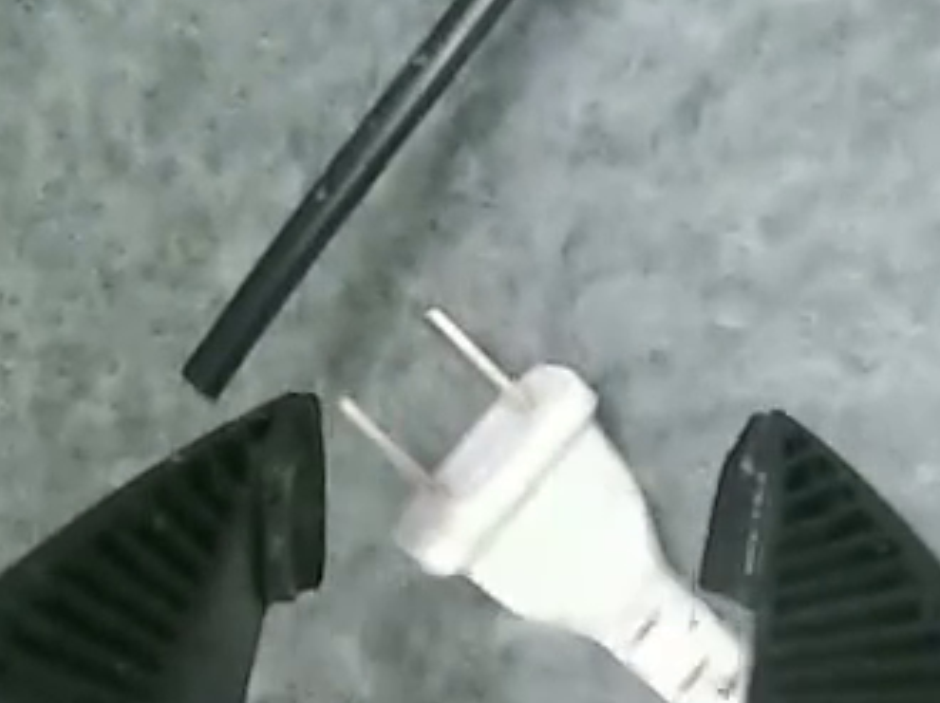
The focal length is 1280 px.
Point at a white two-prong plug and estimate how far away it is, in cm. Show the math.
Location: (539, 510)
Endpoints: (511, 611), (611, 439)
Size in pixels = √((611 − 511)² + (611 − 439)²) = 199 px
Actual size ≈ 2.2 cm
Depth = focal length × actual size / size in pixels = 1280 × 2.2 / 199 = 14.2 cm
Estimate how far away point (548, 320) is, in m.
0.147
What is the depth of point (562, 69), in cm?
13.9
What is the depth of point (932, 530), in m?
0.141
